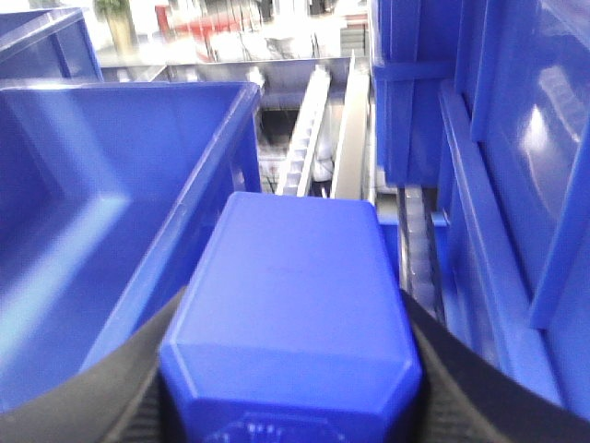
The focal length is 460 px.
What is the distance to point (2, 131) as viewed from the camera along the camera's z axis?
1.924 ft

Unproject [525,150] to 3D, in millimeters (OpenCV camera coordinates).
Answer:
(144, -35, 288)

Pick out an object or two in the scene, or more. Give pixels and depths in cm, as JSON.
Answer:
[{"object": "small blue box", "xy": [293, 277], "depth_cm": 9.9}, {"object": "big blue bin", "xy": [110, 211], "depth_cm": 63.3}]

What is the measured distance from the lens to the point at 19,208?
24.11 inches

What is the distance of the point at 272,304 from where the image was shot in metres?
0.090

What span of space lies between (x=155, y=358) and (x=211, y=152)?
0.341 metres

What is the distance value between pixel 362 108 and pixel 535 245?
569 millimetres

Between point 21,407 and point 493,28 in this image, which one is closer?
point 21,407

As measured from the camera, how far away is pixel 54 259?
1.827 feet

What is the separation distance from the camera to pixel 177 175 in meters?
0.625

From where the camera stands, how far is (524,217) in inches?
11.17

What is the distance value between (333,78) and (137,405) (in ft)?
3.281

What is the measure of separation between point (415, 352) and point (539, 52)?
24.7 cm

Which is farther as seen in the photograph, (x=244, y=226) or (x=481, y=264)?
(x=481, y=264)

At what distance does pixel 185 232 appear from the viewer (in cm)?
32.7

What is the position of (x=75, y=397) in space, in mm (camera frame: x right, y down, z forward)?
(-33, 29, 69)

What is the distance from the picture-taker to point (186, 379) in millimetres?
77
